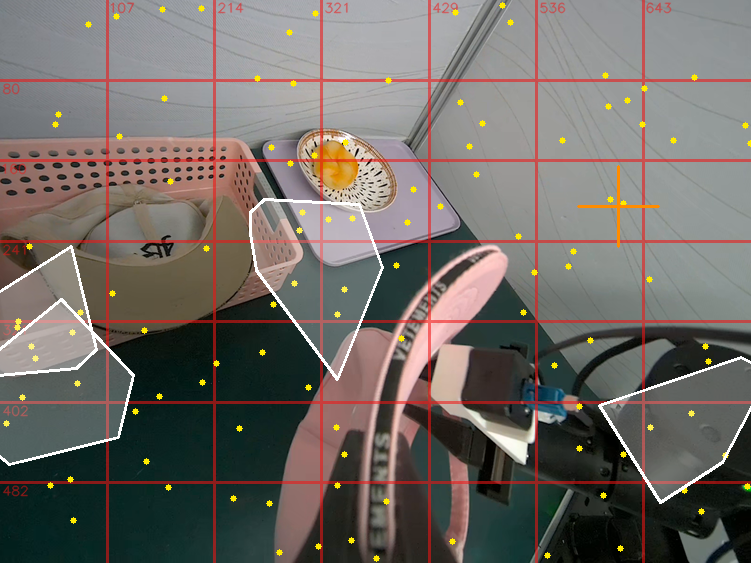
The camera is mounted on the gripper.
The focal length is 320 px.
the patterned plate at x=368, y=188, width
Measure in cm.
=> ~20.4 cm
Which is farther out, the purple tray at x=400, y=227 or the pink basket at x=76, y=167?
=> The purple tray
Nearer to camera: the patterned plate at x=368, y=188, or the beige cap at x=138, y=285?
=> The beige cap
